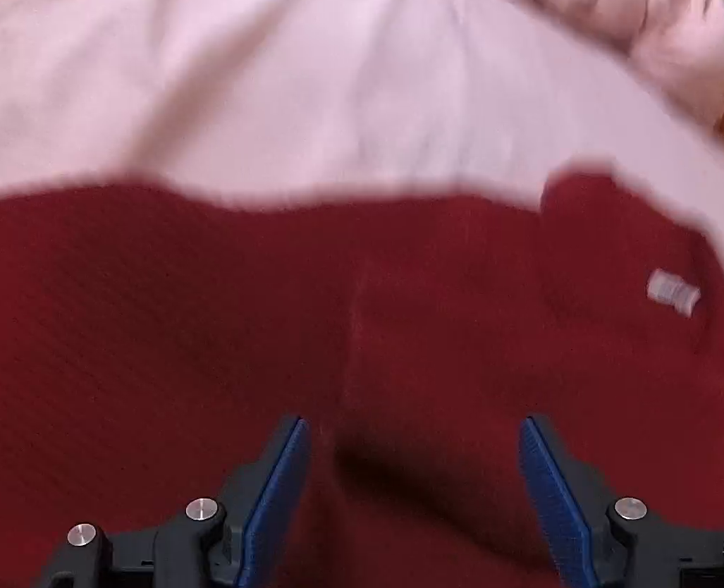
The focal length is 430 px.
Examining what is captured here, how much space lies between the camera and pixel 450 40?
343mm

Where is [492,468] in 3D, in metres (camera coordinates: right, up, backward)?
(0.045, -0.062, -0.140)

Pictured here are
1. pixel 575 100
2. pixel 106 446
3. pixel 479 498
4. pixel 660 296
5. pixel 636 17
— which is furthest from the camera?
pixel 636 17

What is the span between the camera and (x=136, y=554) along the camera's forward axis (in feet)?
0.21

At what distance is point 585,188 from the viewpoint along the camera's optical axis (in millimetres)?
272

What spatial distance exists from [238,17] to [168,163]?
15.0 cm

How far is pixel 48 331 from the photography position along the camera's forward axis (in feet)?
0.38

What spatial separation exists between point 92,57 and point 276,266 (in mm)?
196

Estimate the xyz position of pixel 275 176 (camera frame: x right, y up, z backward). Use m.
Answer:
(-0.043, 0.057, -0.205)

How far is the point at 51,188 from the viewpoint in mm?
140

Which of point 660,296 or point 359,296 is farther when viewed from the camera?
point 660,296

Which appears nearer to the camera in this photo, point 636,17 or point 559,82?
point 559,82

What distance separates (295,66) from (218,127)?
0.08 meters

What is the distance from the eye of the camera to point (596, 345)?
0.659 ft

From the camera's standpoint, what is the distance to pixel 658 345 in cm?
21.8

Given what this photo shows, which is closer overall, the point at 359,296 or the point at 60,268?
the point at 60,268

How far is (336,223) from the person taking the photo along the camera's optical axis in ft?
0.62

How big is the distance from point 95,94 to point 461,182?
22.1 cm

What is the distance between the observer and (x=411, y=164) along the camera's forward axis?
242 mm

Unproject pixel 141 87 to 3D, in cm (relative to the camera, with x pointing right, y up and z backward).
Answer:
(-12.6, 11.5, -20.0)

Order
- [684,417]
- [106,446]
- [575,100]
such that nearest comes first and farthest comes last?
[106,446] → [684,417] → [575,100]

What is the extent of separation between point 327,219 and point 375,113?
0.10 meters

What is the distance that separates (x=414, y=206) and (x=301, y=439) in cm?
14.1
